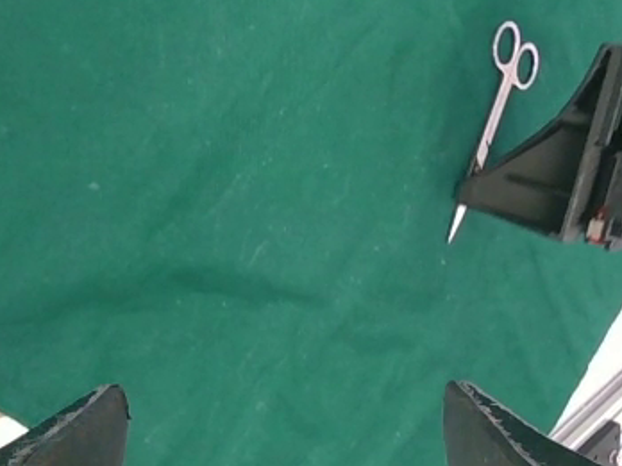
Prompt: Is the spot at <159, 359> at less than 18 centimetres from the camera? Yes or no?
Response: no

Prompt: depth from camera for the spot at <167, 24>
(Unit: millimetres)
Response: approx. 273 millimetres

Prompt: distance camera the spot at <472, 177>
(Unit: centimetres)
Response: approx. 40.3 centimetres

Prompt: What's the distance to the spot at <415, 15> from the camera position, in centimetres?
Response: approx. 36.3 centimetres

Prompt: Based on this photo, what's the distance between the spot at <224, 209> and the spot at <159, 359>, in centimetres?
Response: approx. 7.1 centimetres

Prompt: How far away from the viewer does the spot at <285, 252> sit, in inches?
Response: approx. 13.2 inches

